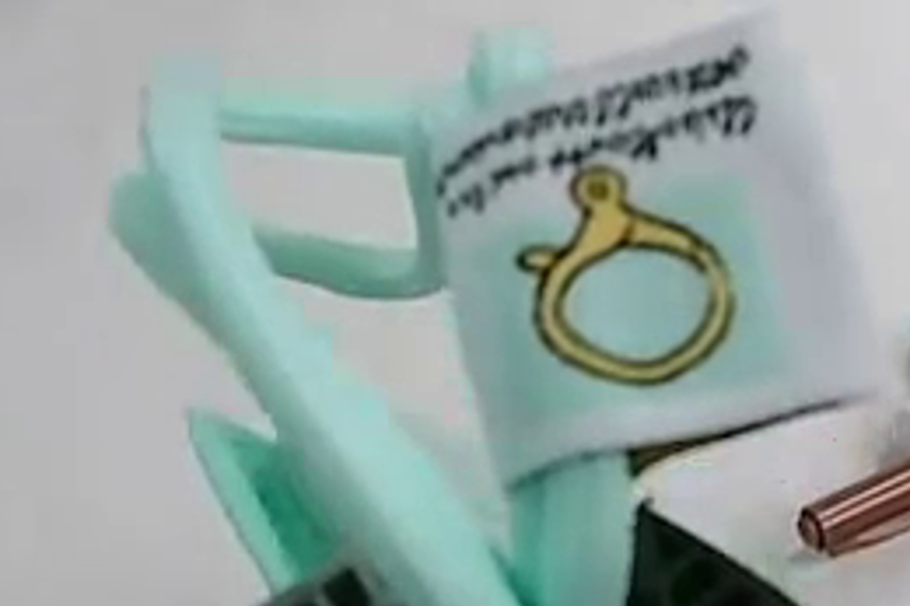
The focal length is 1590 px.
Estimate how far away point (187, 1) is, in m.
0.455
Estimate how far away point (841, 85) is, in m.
0.453
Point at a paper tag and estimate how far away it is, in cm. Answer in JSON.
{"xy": [645, 246], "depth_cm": 11.4}
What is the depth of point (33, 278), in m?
0.410
